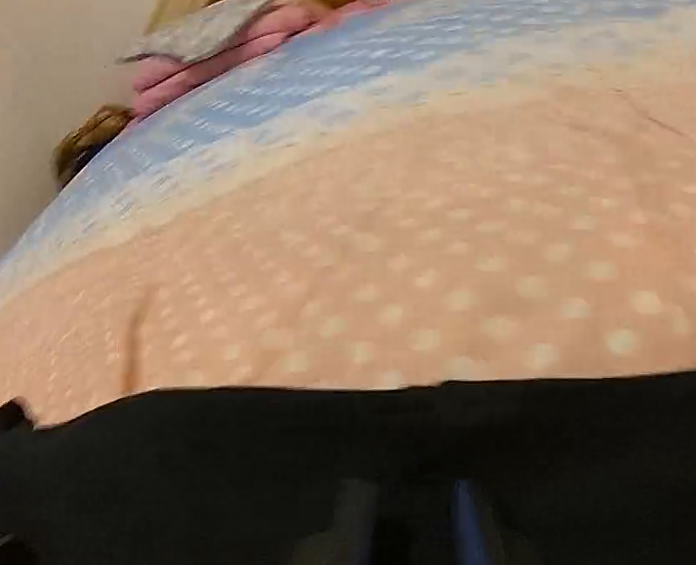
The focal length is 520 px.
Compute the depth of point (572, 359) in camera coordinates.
135 mm
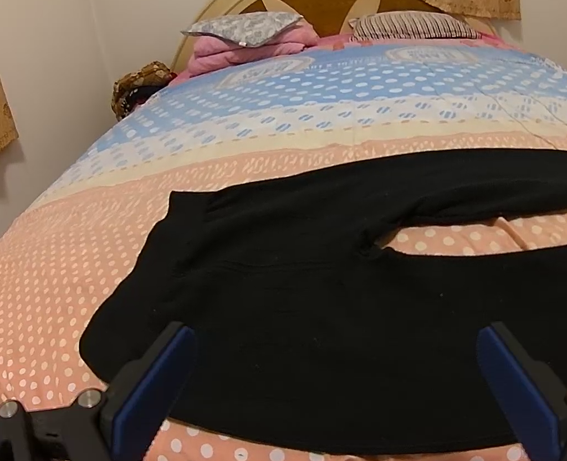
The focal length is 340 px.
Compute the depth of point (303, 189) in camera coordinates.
381 mm
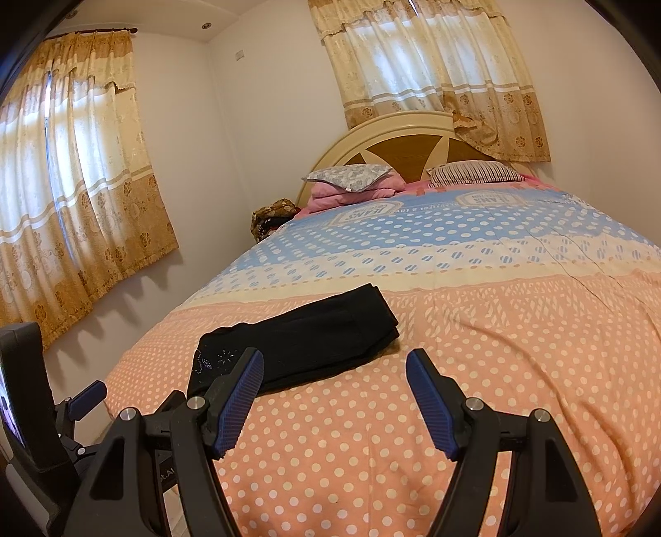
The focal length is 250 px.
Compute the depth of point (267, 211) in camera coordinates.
1791 mm
